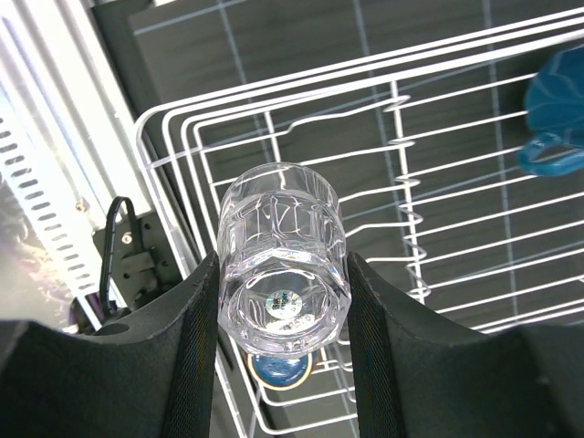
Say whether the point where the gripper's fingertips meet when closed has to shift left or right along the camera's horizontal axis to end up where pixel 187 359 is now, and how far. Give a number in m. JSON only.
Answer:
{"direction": "left", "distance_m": 0.024}

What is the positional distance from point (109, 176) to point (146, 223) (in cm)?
5.3

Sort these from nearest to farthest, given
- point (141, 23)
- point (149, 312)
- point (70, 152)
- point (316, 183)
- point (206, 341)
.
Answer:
point (149, 312), point (206, 341), point (316, 183), point (141, 23), point (70, 152)

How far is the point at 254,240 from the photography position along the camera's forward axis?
5.21 inches

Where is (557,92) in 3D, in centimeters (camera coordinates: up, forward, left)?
(10.2, 28.2, -21.0)

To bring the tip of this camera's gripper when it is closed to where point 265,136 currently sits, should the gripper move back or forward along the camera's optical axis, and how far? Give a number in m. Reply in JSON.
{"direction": "forward", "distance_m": 0.168}

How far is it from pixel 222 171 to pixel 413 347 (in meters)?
0.28

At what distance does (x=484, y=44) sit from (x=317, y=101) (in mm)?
150

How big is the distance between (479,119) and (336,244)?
26.8 centimetres

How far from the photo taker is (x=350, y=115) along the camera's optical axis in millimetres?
324

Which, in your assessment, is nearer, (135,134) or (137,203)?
(135,134)

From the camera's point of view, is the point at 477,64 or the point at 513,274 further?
the point at 513,274

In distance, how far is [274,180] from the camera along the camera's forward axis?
0.15m

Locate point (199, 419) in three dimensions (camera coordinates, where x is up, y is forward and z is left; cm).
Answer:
(-5.9, 10.5, 2.8)

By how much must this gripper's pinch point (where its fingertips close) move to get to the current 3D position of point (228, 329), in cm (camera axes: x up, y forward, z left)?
(-2.2, -1.8, 2.0)

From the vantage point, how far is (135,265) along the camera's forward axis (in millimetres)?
347

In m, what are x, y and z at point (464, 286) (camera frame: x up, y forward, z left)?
(-0.072, 0.387, -0.187)

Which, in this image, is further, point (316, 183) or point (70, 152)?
point (70, 152)

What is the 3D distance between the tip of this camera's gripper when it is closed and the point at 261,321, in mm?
28

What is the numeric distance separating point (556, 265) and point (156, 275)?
0.42m

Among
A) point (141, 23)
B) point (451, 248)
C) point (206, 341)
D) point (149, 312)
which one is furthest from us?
point (451, 248)

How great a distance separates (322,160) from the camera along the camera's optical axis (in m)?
0.33

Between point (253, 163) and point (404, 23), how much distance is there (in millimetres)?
178

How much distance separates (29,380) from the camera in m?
0.04

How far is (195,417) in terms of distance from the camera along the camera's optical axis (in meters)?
0.10

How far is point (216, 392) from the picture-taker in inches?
15.87

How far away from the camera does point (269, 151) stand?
12.91 inches
